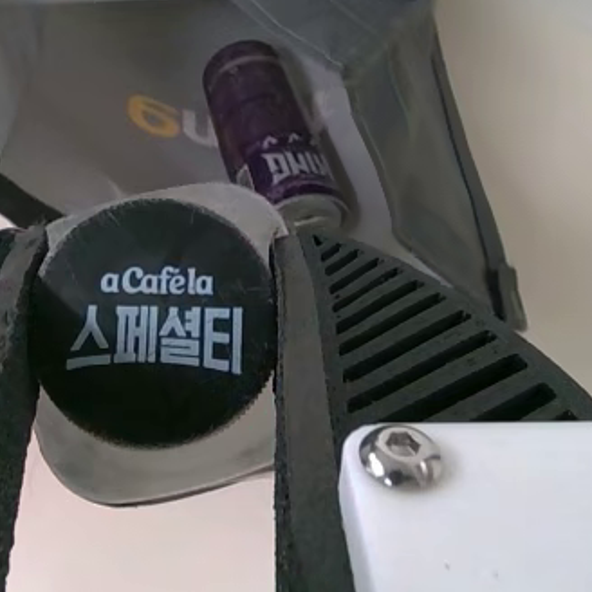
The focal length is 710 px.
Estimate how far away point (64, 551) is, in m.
0.37
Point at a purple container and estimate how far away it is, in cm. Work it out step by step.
Position in the image: (271, 154)
Opposite edges: (225, 163), (307, 125)
Apparent size = √((307 - 225)² + (163 - 125)²) = 90 px
Real size ≈ 5.2 cm
Distance = focal length · real size / apparent size = 710 · 5.2 / 90 = 41.0 cm
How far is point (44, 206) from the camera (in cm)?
29.1
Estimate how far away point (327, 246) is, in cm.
11.0
